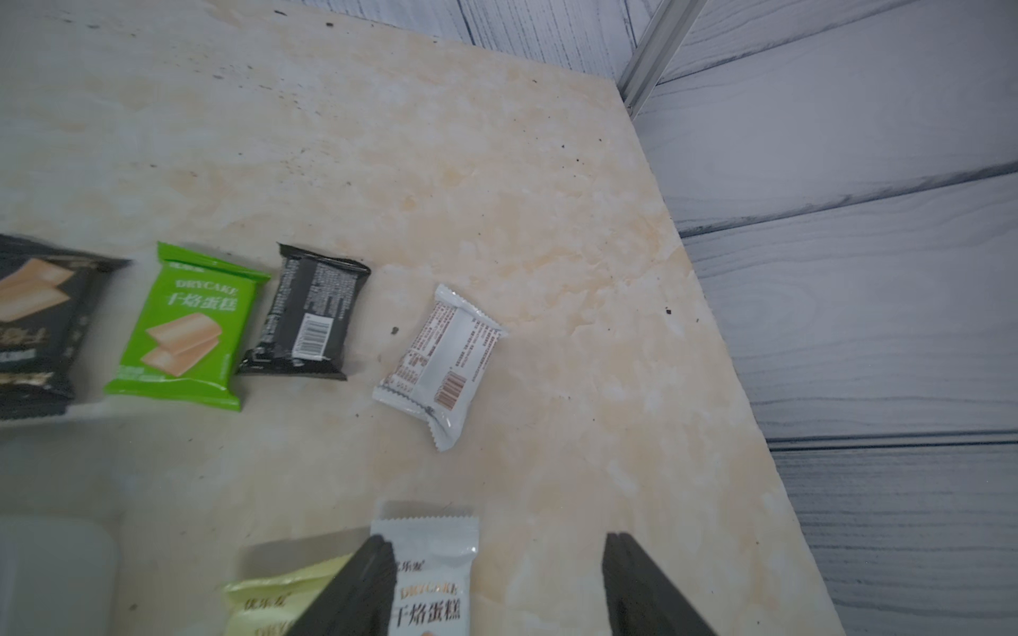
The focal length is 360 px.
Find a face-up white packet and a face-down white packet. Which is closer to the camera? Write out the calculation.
Face-up white packet: at (441, 572), depth ≈ 17.0 cm
Face-down white packet: at (441, 364), depth ≈ 21.1 cm
Compare the depths: 17.0 < 21.1
Closer: face-up white packet
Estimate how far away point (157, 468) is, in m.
0.163
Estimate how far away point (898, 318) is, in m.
0.293
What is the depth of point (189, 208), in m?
0.214
